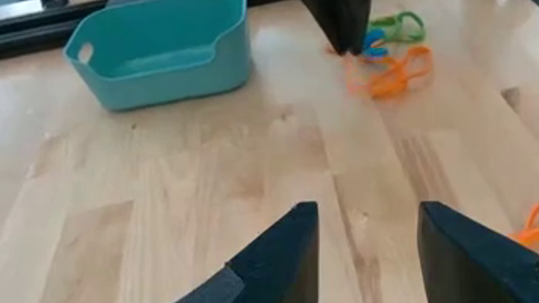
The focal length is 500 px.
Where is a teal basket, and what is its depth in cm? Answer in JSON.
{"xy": [158, 50], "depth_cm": 49.0}
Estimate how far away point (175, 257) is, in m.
0.306
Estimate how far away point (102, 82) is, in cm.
41.2
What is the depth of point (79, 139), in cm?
41.8
